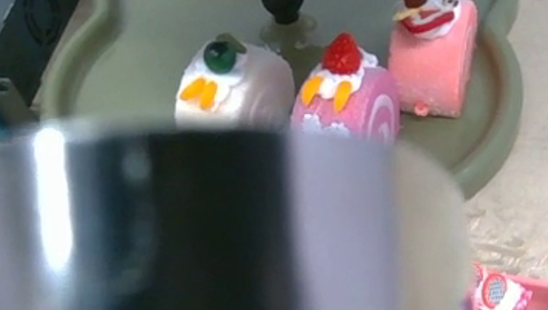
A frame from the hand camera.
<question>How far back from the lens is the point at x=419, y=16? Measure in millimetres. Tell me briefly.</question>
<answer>In camera coordinates, the point at x=419, y=16 has a depth of 307 mm.</answer>
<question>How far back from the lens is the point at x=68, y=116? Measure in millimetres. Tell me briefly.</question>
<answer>In camera coordinates, the point at x=68, y=116 has a depth of 368 mm.</answer>
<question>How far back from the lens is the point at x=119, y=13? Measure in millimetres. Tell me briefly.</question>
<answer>In camera coordinates, the point at x=119, y=13 has a depth of 418 mm.</answer>
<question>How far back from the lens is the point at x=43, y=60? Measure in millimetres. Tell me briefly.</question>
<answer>In camera coordinates, the point at x=43, y=60 has a depth of 404 mm.</answer>
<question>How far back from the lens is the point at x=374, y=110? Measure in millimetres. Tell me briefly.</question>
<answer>In camera coordinates, the point at x=374, y=110 has a depth of 289 mm.</answer>
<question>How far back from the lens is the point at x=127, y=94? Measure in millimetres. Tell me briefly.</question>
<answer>In camera coordinates, the point at x=127, y=94 has a depth of 375 mm.</answer>
